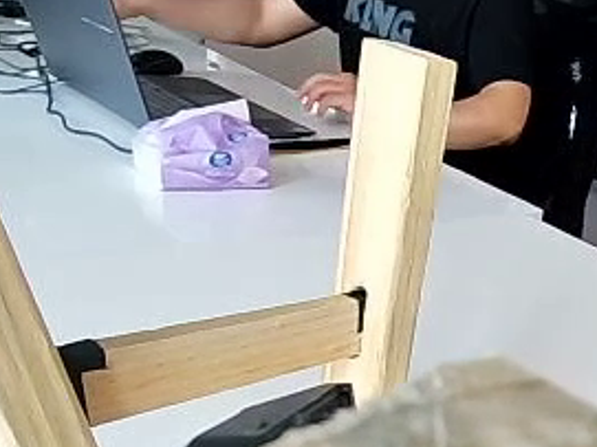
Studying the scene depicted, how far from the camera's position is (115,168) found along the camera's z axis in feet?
2.67

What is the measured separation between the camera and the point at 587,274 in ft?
2.18

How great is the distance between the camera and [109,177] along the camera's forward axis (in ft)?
2.58

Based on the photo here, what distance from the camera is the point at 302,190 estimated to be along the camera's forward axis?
0.83 m

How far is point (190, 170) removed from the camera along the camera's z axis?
0.78 m

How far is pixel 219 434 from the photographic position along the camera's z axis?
8.0cm

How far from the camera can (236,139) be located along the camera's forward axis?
79.9 cm

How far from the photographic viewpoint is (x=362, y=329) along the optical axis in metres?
0.25

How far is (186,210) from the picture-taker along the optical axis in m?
0.72
